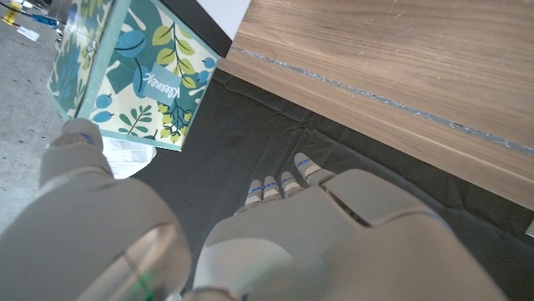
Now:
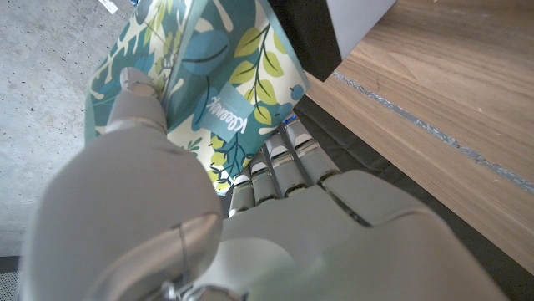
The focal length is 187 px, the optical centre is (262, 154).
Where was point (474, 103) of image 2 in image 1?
[315, 50]
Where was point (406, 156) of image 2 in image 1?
[316, 101]
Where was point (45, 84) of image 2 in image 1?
out of view
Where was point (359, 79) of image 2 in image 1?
[261, 51]
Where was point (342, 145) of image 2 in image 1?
[277, 110]
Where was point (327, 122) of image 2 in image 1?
[261, 95]
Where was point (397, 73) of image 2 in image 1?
[276, 41]
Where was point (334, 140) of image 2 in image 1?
[269, 108]
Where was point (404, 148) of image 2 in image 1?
[311, 95]
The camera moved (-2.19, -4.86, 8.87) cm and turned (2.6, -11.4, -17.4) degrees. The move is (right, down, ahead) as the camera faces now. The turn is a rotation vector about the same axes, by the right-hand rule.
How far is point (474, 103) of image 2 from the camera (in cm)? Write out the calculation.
In image 1: (315, 50)
Lens distortion: small, but non-square pixels can throw off triangulation
Depth by eye ≈ 16.4 cm
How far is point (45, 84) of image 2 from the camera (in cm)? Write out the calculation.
In image 1: out of view, so can't triangulate
Depth by eye ≈ 65.3 cm
